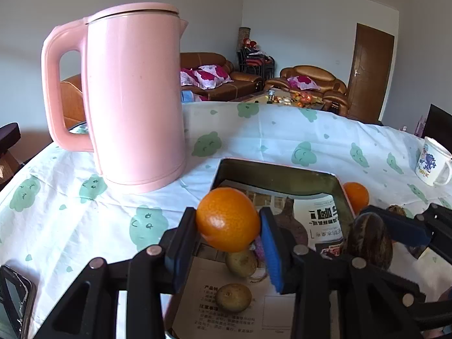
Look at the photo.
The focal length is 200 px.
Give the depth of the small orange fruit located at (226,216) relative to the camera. Approximately 10.2 cm.
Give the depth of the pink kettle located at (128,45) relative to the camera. Approximately 15.6 cm.
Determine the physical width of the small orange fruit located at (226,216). Approximately 3.7 cm.
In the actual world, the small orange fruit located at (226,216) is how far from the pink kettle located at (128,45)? Just about 18.5 cm.
